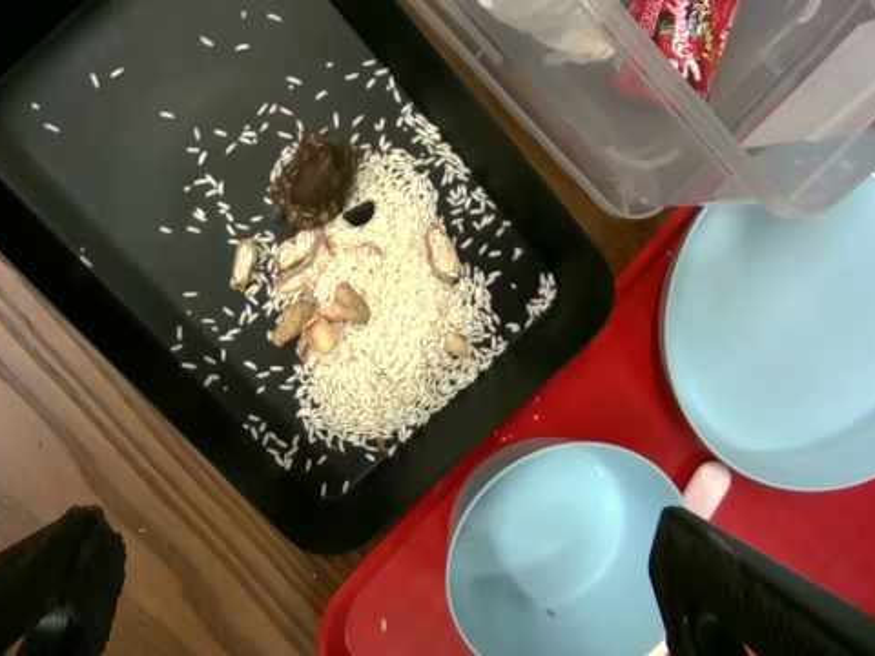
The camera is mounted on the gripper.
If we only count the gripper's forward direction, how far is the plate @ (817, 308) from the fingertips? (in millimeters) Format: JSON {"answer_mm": 219}
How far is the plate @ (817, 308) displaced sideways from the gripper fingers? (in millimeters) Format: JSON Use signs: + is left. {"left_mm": -232}
